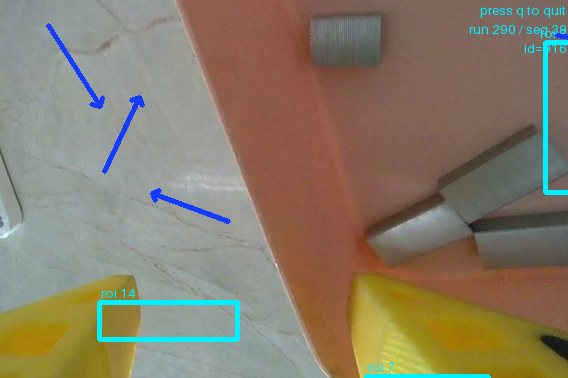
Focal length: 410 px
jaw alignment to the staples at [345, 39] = Right: 3 centimeters, then up: 5 centimeters.
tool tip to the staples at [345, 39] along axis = 4 centimeters.
